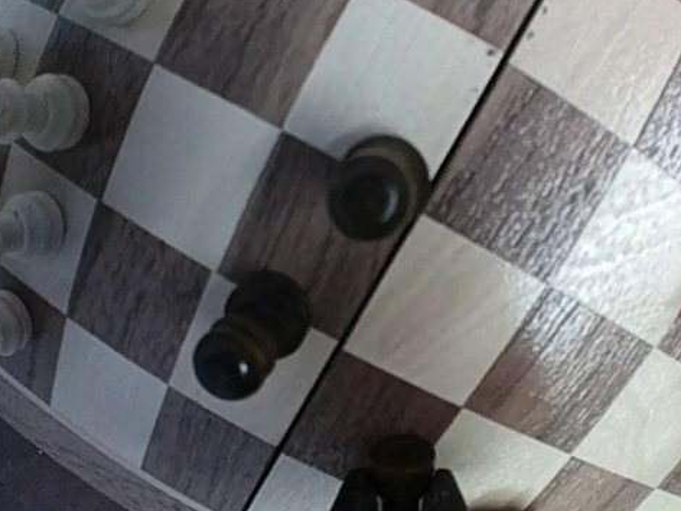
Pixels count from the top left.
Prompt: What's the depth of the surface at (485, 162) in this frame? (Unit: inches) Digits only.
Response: 3.2

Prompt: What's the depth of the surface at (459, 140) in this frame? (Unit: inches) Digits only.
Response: 3.2

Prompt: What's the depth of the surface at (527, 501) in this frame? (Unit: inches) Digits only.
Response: 3.9

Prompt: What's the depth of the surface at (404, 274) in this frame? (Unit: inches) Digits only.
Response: 3.5

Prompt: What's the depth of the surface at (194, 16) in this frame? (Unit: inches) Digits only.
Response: 3.2

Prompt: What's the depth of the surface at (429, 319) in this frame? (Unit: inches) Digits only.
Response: 3.5

